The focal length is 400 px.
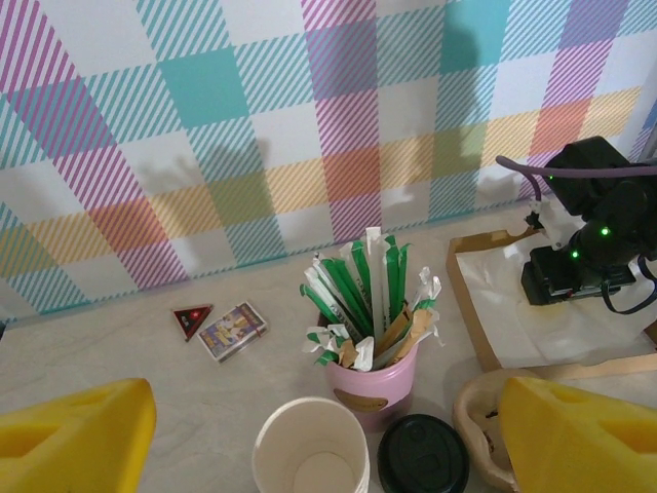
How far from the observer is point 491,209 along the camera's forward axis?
74.3 cm

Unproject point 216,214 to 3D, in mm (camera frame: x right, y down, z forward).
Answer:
(-165, -52, 626)

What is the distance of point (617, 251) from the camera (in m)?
0.392

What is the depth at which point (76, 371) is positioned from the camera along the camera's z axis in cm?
58.4

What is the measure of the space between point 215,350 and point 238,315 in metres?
0.061

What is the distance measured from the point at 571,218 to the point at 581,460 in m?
0.511

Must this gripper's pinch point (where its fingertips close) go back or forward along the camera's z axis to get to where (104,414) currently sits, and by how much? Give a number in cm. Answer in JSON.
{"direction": "back", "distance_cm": 1.8}

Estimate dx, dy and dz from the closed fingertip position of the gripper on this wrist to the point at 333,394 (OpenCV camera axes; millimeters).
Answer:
(13, 153, 423)

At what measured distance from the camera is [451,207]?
2.378 feet

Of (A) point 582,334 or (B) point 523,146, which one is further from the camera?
(B) point 523,146

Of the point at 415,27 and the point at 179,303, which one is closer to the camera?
the point at 415,27

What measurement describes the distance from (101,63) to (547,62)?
0.586 meters

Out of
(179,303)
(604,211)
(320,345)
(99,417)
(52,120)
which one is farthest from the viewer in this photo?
(179,303)

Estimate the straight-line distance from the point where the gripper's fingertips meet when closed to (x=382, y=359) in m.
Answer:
0.309

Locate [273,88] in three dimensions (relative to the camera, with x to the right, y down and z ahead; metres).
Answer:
(-0.063, -0.203, 0.512)

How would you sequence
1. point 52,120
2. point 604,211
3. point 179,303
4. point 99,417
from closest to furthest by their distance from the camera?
point 99,417 < point 604,211 < point 52,120 < point 179,303

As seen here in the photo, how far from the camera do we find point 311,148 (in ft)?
1.914

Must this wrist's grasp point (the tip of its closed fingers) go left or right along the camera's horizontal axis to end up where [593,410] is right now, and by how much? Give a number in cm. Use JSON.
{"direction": "right", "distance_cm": 4.8}

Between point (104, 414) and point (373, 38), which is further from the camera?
point (373, 38)

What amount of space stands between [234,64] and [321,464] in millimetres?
454

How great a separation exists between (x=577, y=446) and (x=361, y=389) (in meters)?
0.342

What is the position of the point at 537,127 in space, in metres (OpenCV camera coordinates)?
(0.347, -0.194, 0.646)

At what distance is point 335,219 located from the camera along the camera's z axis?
68.6 centimetres

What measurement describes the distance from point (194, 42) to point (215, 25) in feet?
0.101

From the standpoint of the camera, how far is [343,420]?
335 mm

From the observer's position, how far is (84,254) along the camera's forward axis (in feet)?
2.050

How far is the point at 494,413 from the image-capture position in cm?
44.6
